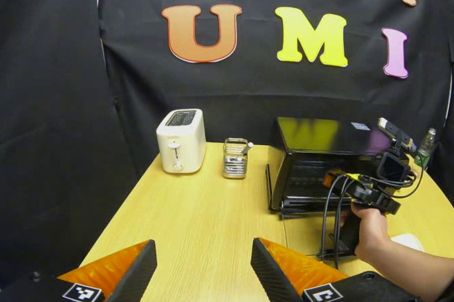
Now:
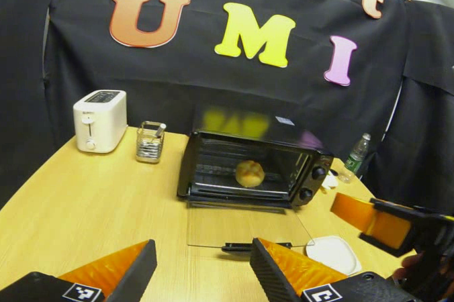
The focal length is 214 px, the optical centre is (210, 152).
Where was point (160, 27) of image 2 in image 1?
[219, 39]
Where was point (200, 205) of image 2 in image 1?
[291, 216]
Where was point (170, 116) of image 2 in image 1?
[246, 128]
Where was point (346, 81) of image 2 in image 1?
[404, 73]
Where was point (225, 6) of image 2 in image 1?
[277, 11]
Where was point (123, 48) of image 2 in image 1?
[188, 65]
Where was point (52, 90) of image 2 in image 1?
[123, 113]
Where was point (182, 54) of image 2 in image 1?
[246, 64]
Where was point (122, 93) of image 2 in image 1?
[199, 112]
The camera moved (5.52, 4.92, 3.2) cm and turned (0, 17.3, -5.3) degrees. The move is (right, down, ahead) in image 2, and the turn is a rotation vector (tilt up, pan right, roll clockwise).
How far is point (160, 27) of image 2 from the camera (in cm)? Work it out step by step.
Same point in image 1: (219, 39)
Lens distortion: too large to triangulate
Depth by eye ≈ 68.5 cm
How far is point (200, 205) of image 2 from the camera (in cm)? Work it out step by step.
Same point in image 1: (291, 216)
Lens distortion: too large to triangulate
Depth by eye ≈ 47.2 cm
